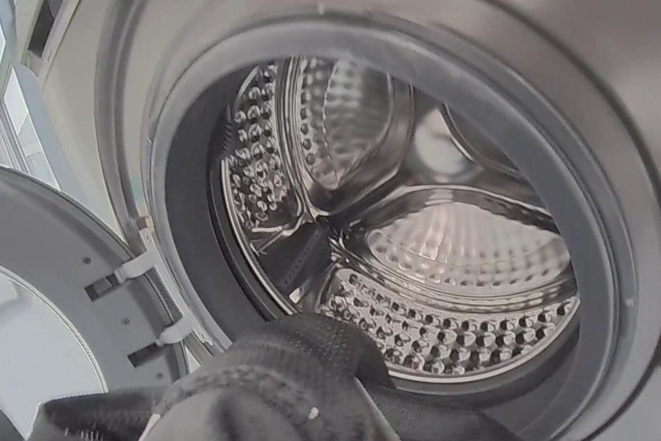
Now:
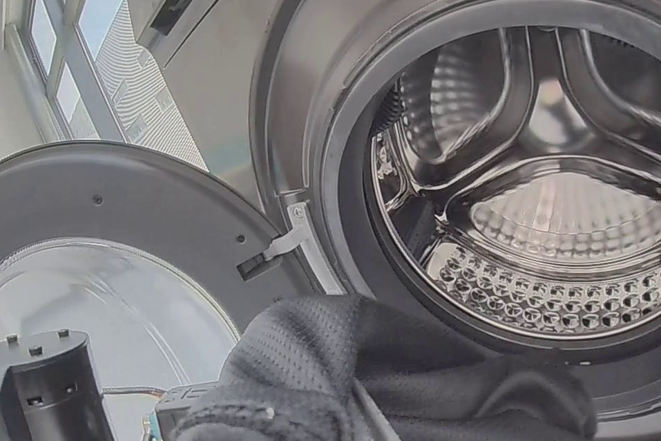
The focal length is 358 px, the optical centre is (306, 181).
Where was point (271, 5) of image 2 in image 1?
[100, 36]
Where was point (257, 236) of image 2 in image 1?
[105, 258]
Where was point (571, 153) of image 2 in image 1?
[458, 184]
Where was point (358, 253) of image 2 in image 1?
[199, 279]
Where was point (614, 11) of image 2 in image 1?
[367, 32]
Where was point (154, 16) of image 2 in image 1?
[30, 38]
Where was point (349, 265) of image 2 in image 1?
[191, 290]
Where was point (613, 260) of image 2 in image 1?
[507, 292]
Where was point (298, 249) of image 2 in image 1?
[150, 272]
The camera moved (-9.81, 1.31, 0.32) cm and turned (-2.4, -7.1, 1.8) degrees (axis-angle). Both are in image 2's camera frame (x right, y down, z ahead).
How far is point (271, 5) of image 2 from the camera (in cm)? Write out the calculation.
Match in image 1: (100, 36)
Lens distortion: too large to triangulate
Depth ~ 23.5 cm
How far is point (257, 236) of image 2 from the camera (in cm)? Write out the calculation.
Match in image 1: (105, 258)
Lens distortion: too large to triangulate
Depth ~ 30.8 cm
